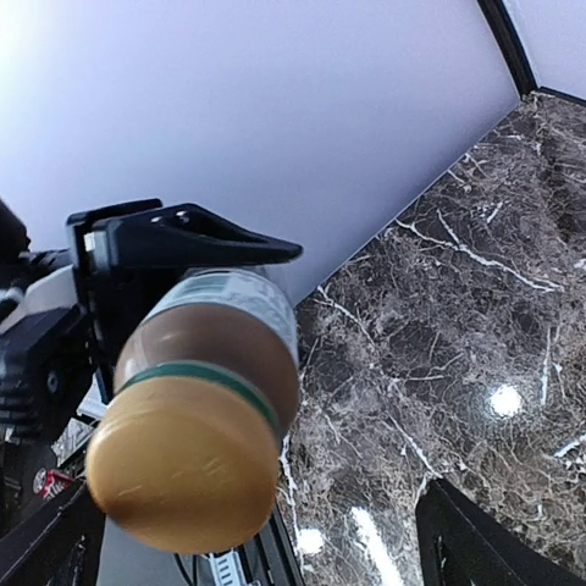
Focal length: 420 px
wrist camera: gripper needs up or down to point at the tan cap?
Up
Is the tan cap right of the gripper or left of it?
Left
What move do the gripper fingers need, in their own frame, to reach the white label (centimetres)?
Left: 1.0 centimeters, up: 3.5 centimeters and forward: 4.8 centimeters
